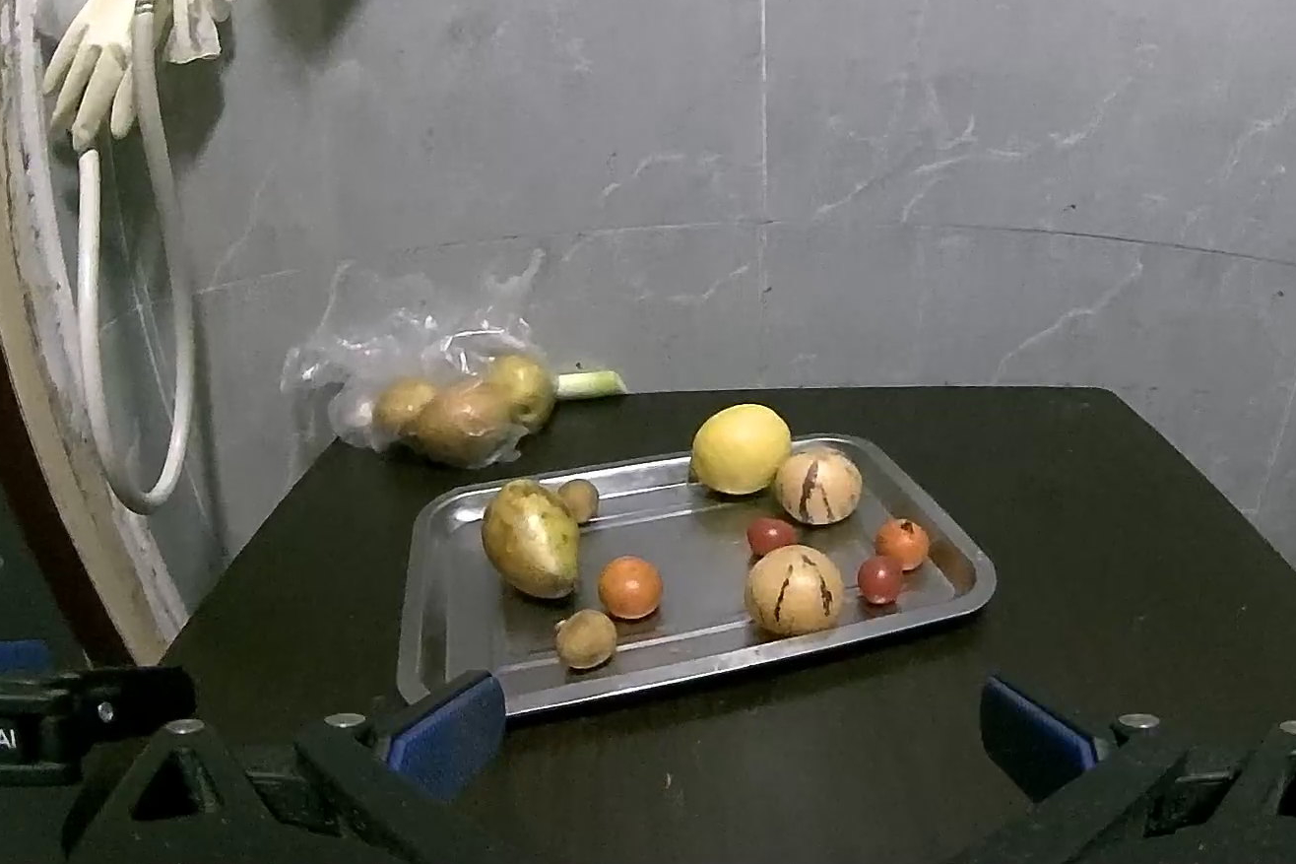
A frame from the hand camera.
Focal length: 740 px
- width of the lemon in scene: 5.0 centimetres
- distant one of the lemon, the pear: the lemon
- nearer of the metal tray and the white hose: the metal tray
- the striped round fruit - width: 4.6 centimetres
- which nearer the dark bench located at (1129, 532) vs the orange tomato: the orange tomato
